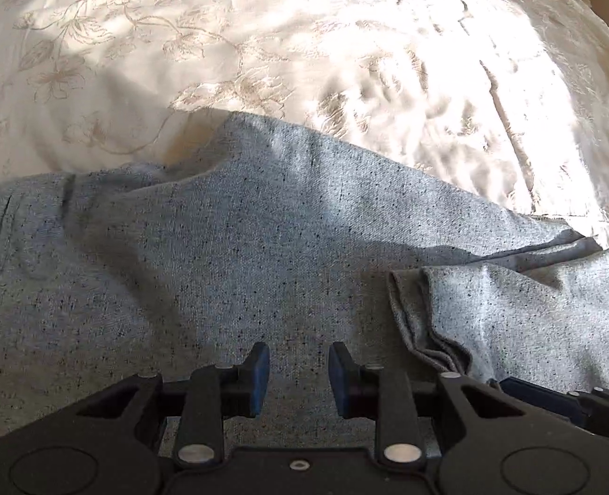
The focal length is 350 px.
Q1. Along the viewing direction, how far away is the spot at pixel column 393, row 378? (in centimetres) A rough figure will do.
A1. 9 cm

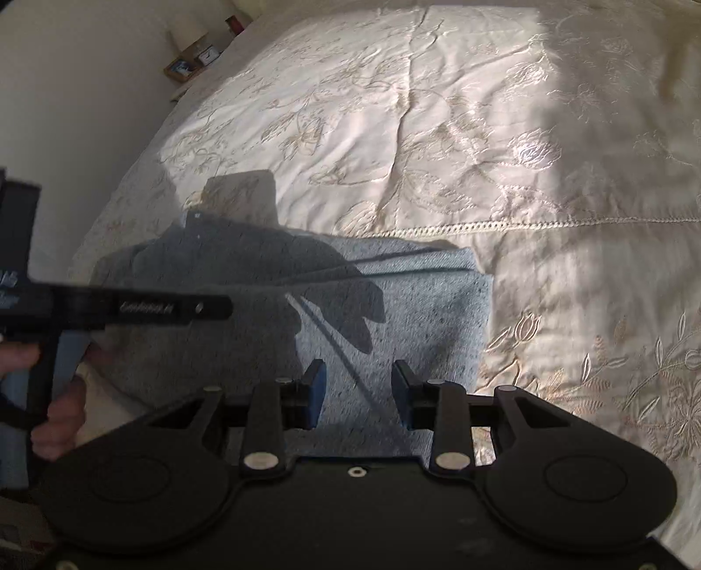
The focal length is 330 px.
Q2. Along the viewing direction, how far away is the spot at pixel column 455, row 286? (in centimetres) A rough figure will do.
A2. 21 cm

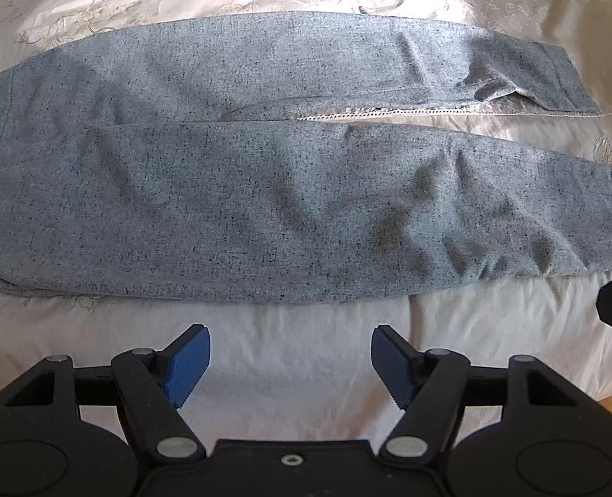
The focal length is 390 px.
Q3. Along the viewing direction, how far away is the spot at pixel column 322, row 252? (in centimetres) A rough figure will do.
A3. 34 cm

